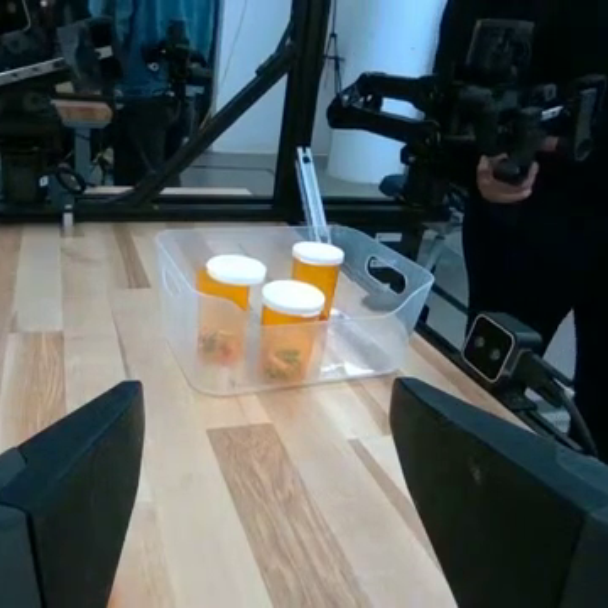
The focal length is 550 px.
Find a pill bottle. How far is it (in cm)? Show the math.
Position in the image: (293, 301)
Endpoints: (290, 381), (294, 281)
Span in the image = √((294 − 290)² + (381 − 281)²) = 100 px
Physical span ≈ 7.4 cm
Depth = focal length × physical span ÷ span in the image = 550 × 7.4 ÷ 100 = 40.7 cm
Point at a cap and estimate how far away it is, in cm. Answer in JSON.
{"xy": [318, 254], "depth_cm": 43.5}
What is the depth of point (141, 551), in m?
0.276
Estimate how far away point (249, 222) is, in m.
0.803
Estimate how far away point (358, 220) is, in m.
0.851
